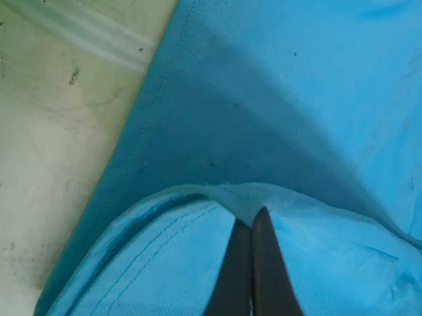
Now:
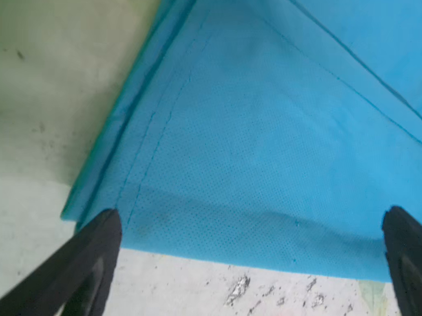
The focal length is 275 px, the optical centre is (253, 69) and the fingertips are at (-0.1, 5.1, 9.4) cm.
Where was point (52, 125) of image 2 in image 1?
[22, 241]
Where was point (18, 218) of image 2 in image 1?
out of view
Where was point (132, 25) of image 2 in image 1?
[101, 141]
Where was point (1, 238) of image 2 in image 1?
out of view
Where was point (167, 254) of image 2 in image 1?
out of view
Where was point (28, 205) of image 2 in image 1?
out of view
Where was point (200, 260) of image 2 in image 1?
out of view
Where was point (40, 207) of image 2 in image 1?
out of view
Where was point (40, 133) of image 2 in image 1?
[10, 250]
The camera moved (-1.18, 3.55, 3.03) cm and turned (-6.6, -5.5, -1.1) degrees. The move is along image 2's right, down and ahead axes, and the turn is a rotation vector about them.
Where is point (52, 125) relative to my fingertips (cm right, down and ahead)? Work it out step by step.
Match in image 1: (22, 241)
Lens distortion: small, but non-square pixels can throw off triangulation
Estimated depth ≈ 11.5 cm
Right of the camera = (x - centre x) · depth / focal length = (52 - 253) · 11.5 / 275 = -8.4 cm
Down from the camera = (y - centre y) · depth / focal length = (125 - 69) · 11.5 / 275 = 2.3 cm
Offset = (right, down, depth) - fingertips = (-8.4, 2.3, 11.5) - (-0.1, 5.1, 9.4) = (-8.3, -2.8, 2.1) cm
Between the fingers? no
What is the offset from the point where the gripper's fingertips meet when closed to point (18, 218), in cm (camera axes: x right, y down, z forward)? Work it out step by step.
Match in image 1: out of view, so can't triangulate
Estimated depth ≈ 11.4 cm
Right of the camera ≈ -9.8 cm
Down from the camera ≈ 5.8 cm
Offset = (right, down, depth) - fingertips = (-9.8, 5.8, 11.4) - (-0.1, 5.1, 9.4) = (-9.7, 0.7, 2.0) cm
Between the fingers? no
